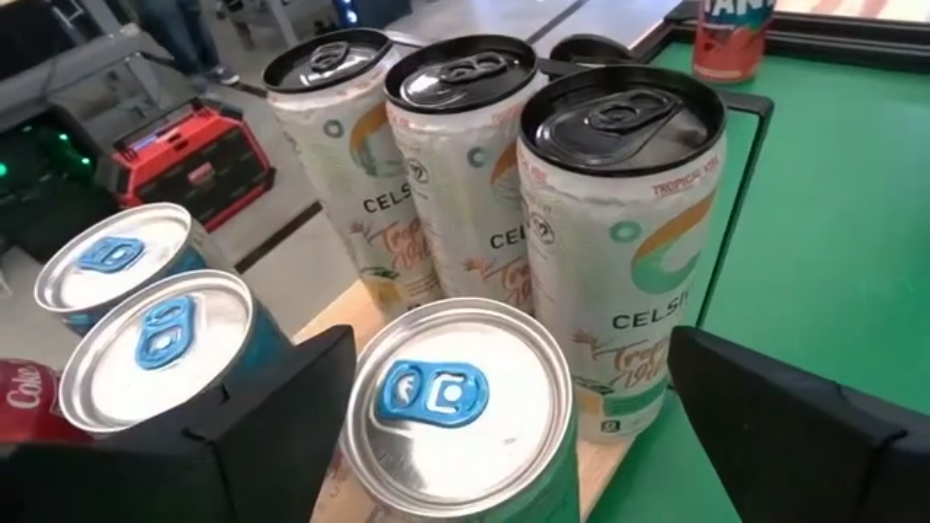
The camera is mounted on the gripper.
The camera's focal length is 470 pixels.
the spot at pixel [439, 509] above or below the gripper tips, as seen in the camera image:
below
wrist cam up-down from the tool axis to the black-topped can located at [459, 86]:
up: 5.9 cm
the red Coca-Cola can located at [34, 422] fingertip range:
14.9 cm
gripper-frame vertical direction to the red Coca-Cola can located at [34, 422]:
down
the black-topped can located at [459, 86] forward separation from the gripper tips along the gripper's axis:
7.2 cm
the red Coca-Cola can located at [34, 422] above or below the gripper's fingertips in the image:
below
